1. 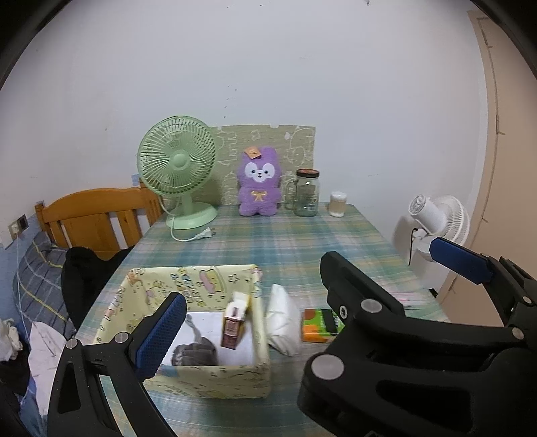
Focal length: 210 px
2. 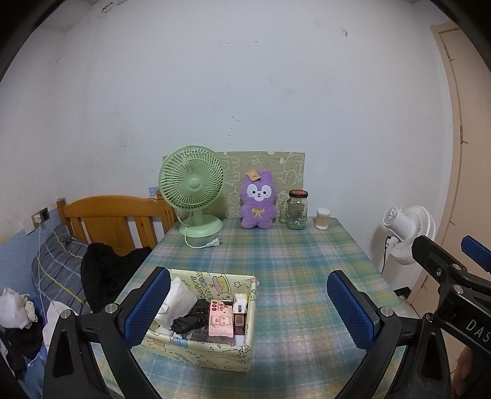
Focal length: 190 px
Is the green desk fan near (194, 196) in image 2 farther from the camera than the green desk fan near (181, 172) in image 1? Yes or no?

Yes.

